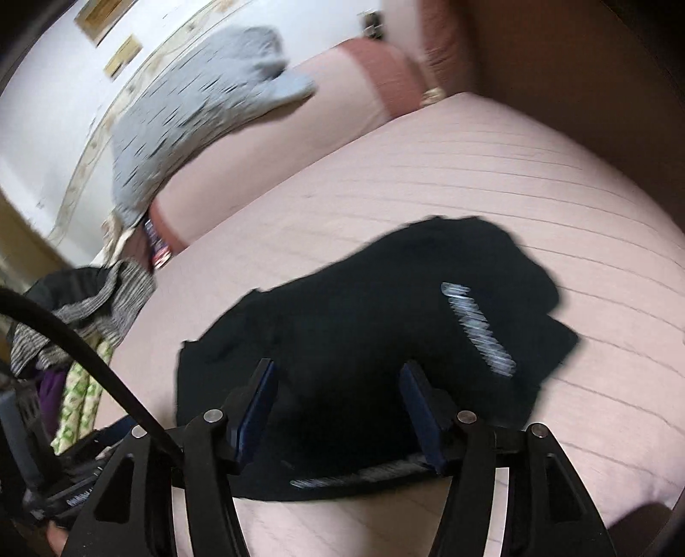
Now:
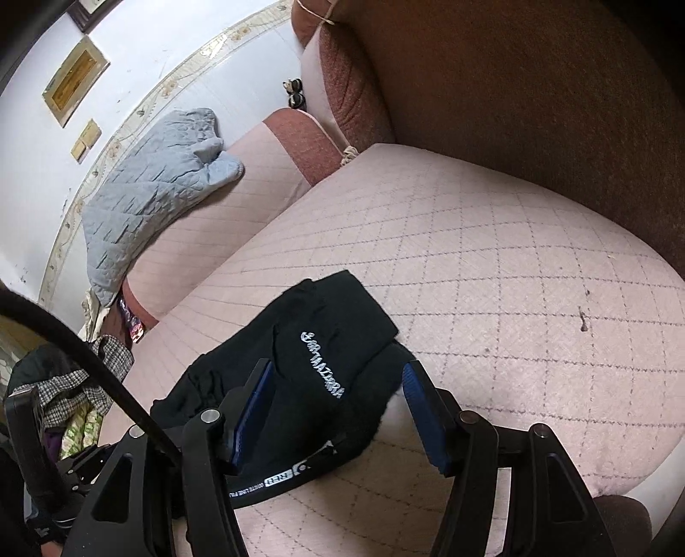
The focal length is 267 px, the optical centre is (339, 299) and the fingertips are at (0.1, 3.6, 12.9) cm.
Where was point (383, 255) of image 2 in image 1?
[509, 210]
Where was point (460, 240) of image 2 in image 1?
[583, 216]
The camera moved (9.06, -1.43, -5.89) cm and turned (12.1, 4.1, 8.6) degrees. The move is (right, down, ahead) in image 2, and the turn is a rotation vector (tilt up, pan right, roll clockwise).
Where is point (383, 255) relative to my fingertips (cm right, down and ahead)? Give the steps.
Same point in image 1: (509, 210)
Lens distortion: too large to triangulate
Estimated depth ≈ 35.1 cm
Right of the camera ≈ 5.9 cm
Down from the camera ≈ -5.9 cm
Offset = (right, down, depth) − fingertips = (5.9, -5.9, 35.1) − (0.1, 3.6, 12.9) = (5.8, -9.5, 22.2) cm
Would the fingertips close on that exact spot? no
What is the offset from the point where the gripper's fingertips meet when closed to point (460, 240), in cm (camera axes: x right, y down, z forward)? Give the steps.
Same point in image 1: (583, 216)
Lens distortion: too large to triangulate
Estimated depth ≈ 29.8 cm
Right of the camera ≈ 14.8 cm
Down from the camera ≈ -7.3 cm
Offset = (right, down, depth) − fingertips = (14.8, -7.3, 29.8) − (0.1, 3.6, 12.9) = (14.7, -10.9, 16.9) cm
Would the fingertips close on that exact spot? no
